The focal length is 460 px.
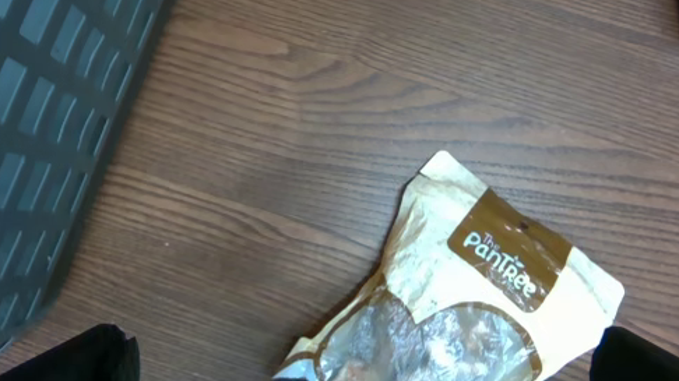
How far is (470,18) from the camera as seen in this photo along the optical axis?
1.123 ft

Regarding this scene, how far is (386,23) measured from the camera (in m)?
0.341

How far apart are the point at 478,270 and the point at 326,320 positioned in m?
0.109

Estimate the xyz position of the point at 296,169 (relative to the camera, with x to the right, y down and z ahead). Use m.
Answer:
(-0.030, -0.015, 0.328)

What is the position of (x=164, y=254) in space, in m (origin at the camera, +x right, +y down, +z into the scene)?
(-0.123, 0.045, 0.321)

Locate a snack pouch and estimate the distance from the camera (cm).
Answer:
(460, 317), 28.2 cm

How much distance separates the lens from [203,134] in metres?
0.330

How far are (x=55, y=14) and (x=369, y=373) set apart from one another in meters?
0.253

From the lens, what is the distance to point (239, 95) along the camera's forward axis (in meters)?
0.333

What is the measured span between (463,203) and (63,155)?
0.240 metres

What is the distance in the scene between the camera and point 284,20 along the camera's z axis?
0.341 meters

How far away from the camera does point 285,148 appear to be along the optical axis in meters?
0.329

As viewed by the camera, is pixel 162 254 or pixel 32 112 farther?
pixel 162 254

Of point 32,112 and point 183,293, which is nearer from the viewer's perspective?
point 32,112

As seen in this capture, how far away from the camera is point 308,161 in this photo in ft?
1.077

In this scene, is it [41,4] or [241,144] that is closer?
[41,4]

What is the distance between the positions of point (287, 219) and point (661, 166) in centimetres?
28.0

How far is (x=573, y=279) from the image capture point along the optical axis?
11.59 inches
